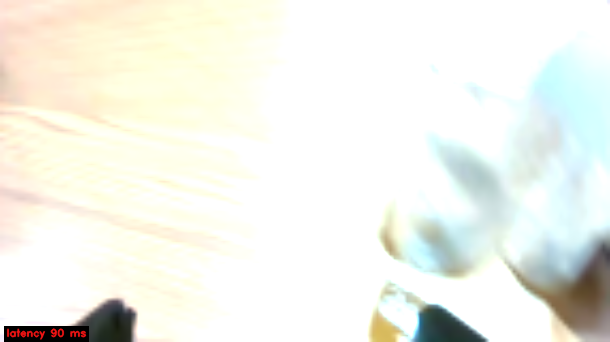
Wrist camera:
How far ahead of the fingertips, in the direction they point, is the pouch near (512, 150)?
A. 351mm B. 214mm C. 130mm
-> C
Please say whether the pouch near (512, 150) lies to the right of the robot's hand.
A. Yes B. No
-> A
